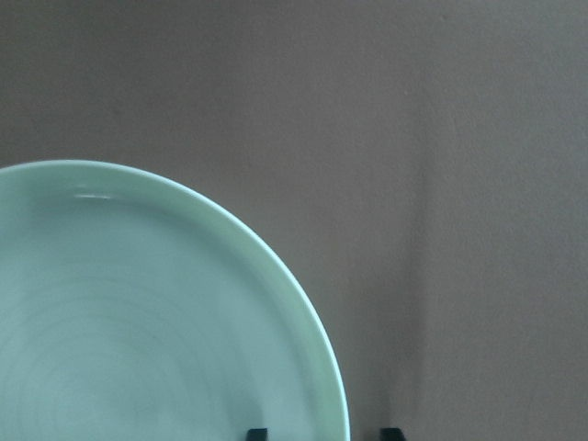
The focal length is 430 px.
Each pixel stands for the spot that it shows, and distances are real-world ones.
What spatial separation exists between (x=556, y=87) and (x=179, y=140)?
5.40 inches

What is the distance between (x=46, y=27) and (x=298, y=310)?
0.14m

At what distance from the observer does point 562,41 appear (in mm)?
152

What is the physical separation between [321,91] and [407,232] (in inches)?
2.37

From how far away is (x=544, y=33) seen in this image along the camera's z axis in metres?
0.15

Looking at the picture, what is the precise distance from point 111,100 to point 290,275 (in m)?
0.09

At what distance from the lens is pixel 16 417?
6.16 inches

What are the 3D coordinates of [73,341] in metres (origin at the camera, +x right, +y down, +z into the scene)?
(-0.081, 0.044, 0.157)

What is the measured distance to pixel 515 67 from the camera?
15.2cm

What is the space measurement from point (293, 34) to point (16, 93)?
0.350ft

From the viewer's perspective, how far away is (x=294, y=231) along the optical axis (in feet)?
0.51

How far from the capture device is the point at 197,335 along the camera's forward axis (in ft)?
0.51

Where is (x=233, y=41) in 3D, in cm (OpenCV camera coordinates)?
(-2.2, -6.7, 15.7)

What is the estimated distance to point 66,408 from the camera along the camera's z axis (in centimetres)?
15.7

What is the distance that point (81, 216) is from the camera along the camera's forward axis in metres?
0.15

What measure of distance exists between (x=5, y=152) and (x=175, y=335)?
0.10 metres

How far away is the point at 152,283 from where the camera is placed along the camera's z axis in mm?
155

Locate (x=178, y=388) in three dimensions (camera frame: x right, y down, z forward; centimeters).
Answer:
(-4.2, 6.0, 15.5)
